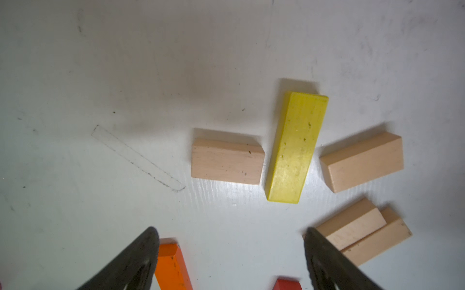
**Given the gripper's current pointing direction, how far ahead of the fingertips is the short beige plank in centimetres?**
approx. 5.0 centimeters

**What planar move lines the claw up with the short beige plank, no forward motion in centimetres?**
0.2 centimeters to the left and 1.6 centimeters up

